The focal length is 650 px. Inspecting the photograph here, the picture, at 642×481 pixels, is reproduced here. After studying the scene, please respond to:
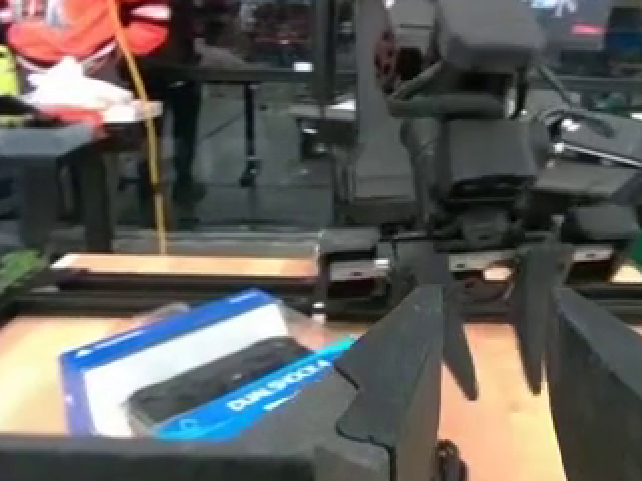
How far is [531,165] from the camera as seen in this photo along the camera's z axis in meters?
0.37

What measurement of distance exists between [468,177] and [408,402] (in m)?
0.32

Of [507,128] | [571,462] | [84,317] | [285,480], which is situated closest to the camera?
[285,480]

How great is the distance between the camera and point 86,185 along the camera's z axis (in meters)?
2.31

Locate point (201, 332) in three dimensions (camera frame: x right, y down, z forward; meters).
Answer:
(-0.092, 0.073, 0.542)

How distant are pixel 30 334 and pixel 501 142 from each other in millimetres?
511

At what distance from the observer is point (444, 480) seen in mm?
436

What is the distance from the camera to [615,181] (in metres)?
1.02

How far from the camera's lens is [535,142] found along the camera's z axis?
1.260 feet

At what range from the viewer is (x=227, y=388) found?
0.45 metres

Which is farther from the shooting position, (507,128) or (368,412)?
(507,128)

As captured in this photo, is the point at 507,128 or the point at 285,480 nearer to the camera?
the point at 285,480

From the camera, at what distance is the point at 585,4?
1.22 meters

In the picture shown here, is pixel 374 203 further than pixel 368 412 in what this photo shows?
Yes

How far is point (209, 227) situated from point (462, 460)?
321.8cm

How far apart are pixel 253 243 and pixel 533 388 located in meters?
3.02

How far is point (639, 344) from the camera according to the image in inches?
2.98

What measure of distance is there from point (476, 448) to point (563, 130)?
0.94 meters

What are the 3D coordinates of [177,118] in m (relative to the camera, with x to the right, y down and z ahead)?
(-0.753, -0.665, 3.624)

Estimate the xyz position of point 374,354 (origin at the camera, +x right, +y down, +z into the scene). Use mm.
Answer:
(7, 14, 79)

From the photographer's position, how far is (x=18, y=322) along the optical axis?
70.9 cm

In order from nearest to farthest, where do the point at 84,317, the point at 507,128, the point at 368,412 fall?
the point at 368,412
the point at 507,128
the point at 84,317
